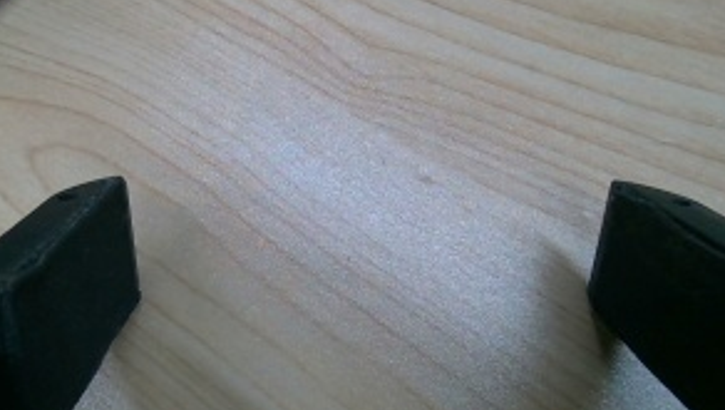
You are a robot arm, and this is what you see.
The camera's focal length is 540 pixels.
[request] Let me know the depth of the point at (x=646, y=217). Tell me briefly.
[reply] Around 8 centimeters.
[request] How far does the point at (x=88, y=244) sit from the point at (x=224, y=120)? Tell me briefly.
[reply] Looks like 5 centimeters.
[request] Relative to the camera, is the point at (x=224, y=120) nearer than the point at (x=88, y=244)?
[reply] Nope
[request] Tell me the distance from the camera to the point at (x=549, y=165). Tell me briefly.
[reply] The depth is 12 centimeters.
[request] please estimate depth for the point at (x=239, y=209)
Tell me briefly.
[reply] Roughly 11 centimeters.
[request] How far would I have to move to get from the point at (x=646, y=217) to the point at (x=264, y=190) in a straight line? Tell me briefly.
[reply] Estimated: 7 centimeters.
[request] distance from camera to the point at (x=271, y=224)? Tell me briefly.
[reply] 10 centimeters, roughly.
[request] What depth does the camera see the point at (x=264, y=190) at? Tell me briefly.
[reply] 11 centimeters.
